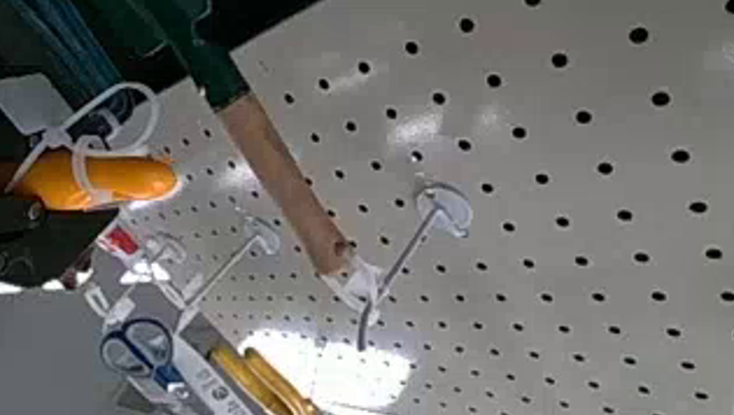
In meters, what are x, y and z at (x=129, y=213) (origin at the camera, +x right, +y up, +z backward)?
(-0.241, -0.006, -0.493)

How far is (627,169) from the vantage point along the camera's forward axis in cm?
23.6

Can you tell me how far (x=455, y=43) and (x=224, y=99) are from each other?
4.23 inches

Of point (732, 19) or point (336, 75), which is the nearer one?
point (732, 19)

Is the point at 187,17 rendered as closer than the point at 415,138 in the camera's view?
Yes

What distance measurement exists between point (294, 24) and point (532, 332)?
24.6 centimetres

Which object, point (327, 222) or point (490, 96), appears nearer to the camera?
point (327, 222)

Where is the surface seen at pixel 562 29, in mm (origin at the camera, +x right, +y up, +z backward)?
(78, 72, -205)

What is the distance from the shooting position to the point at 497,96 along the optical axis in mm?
237

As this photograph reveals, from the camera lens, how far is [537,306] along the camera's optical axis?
1.068 feet

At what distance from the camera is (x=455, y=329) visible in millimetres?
381

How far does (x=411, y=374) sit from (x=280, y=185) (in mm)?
308

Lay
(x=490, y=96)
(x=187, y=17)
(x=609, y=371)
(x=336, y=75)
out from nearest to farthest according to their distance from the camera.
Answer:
(x=187, y=17) → (x=490, y=96) → (x=336, y=75) → (x=609, y=371)

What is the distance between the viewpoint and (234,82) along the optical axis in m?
0.184

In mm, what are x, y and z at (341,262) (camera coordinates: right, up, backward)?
(-12, -24, -223)

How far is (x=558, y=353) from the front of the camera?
0.349 meters

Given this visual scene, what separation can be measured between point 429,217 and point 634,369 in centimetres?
16.3

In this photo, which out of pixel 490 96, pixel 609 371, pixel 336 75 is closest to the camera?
pixel 490 96

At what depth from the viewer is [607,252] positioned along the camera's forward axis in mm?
274

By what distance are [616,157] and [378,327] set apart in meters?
0.252

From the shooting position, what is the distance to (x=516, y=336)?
0.356 metres

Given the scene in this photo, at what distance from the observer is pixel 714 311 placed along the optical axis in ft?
0.890

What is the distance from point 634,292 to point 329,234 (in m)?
0.175
